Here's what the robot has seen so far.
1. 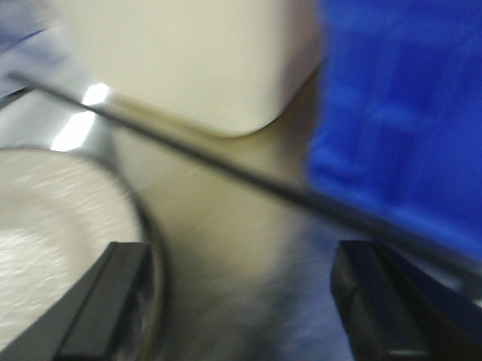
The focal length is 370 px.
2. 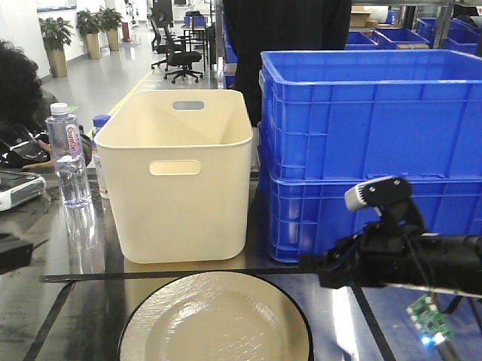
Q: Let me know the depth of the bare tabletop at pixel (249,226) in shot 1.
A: 11.2 inches
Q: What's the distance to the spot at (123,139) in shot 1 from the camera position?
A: 14.6 inches
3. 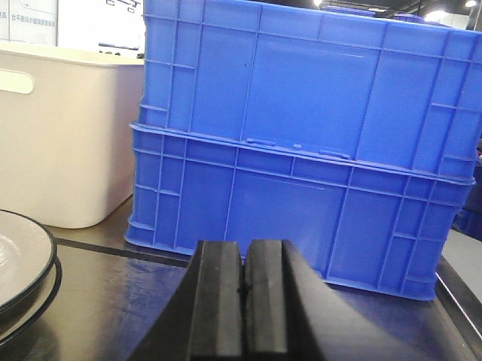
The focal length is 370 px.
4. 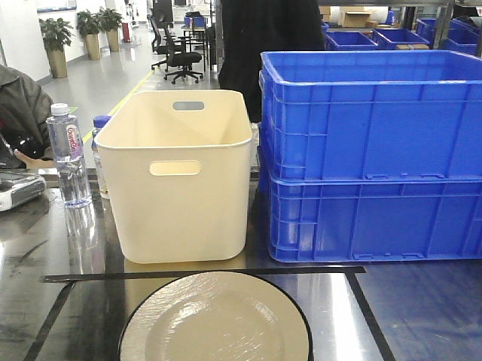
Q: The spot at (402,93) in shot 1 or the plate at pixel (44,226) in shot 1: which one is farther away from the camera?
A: The plate at pixel (44,226) in shot 1
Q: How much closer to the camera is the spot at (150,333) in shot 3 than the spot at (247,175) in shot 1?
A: 9.6 inches
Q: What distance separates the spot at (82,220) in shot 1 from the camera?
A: 9.4 inches
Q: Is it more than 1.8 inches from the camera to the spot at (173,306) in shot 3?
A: Yes
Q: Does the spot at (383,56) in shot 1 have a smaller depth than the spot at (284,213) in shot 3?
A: Yes
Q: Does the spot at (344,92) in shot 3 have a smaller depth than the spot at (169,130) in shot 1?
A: No
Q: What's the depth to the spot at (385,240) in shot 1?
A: 10.5 inches
